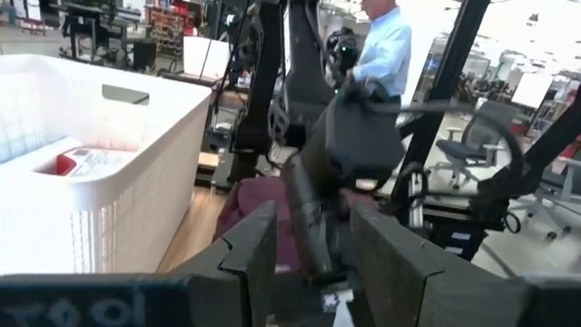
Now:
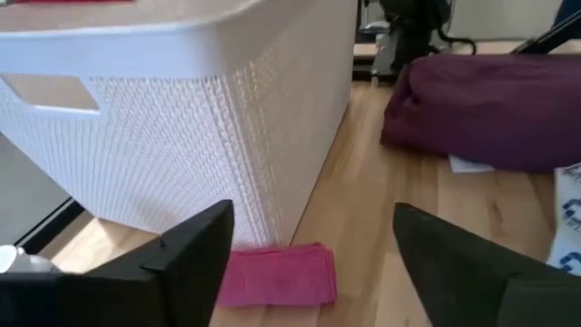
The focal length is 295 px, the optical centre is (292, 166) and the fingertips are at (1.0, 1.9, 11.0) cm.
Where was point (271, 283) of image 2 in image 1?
out of view
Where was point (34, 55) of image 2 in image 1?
out of view
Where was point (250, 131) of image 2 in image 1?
[102, 248]
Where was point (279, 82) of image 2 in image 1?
[132, 208]
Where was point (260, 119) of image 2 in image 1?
[113, 238]
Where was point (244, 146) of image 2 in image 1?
[95, 260]
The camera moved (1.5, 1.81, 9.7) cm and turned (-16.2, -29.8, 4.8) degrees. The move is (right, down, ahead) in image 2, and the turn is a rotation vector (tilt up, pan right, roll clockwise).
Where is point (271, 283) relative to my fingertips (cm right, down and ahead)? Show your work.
Match in image 1: out of view, so can't triangulate
Depth by eye: about 23.6 cm
Right of the camera = (x - centre x) * depth / focal length = (271 - 292) * 23.6 / 295 = -1.7 cm
Down from the camera = (y - centre y) * depth / focal length = (283 - 166) * 23.6 / 295 = 9.4 cm
From the fingertips = (right, down, depth) - fingertips = (-1.7, 9.4, 23.6) - (1.0, 1.9, 11.0) = (-2.7, 7.5, 12.6) cm
Between the fingers? no
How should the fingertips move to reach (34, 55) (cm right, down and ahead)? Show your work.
Match in image 1: out of view, so can't triangulate
Depth by eye: about 16.8 cm
Right of the camera: about -14.9 cm
Down from the camera: about -6.4 cm
From the fingertips = (right, down, depth) - fingertips = (-14.9, -6.4, 16.8) - (1.0, 1.9, 11.0) = (-15.9, -8.3, 5.8) cm
Between the fingers? no
